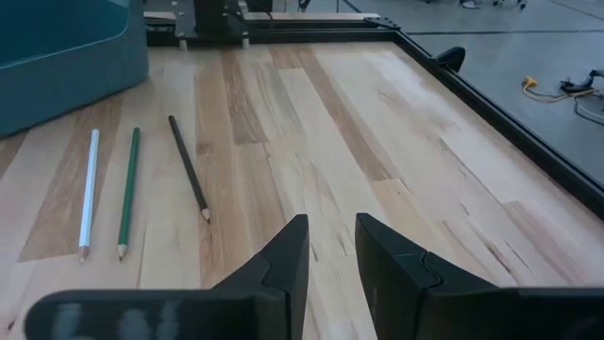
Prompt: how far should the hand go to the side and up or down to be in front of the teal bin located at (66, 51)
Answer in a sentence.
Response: You'd go 26.6 cm to the left and 6.2 cm up.

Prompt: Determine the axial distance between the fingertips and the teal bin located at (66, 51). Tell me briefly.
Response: Something like 25.5 cm.

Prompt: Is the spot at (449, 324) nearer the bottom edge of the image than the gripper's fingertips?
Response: Yes.

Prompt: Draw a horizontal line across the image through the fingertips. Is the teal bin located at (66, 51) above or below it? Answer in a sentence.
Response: The teal bin located at (66, 51) appears above the fingertips in the image.

